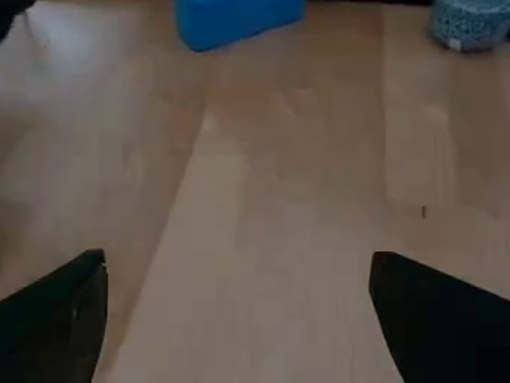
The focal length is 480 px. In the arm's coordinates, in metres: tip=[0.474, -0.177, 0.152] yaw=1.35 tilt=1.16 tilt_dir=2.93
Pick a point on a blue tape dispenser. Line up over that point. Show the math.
Blue tape dispenser: at (237, 0)
Where the gripper would land: below the picture
Gap right in the picture ≈ 0.023 m
Gap up in the picture ≈ 0.339 m
Picture right, in the arm's axes = (cos(yaw), sin(yaw)) = (cos(1.35), sin(1.35)) = (0.219, 0.976)
Picture up, in the arm's axes = (-sin(yaw), cos(yaw)) = (-0.976, 0.219)
Move = gap right * picture right + gap up * picture up = 0.023 * (0.219, 0.976) + 0.339 * (-0.976, 0.219) = (-0.326, 0.097) m
New position = tip + move = (0.474, -0.177) + (-0.326, 0.097) = (0.148, -0.080) m
Length of the move = sqrt((-0.326)^2 + 0.097^2) = 0.340 m
Lined up before the move (within 0.02 m)? 0.340 >= 0.02, so no
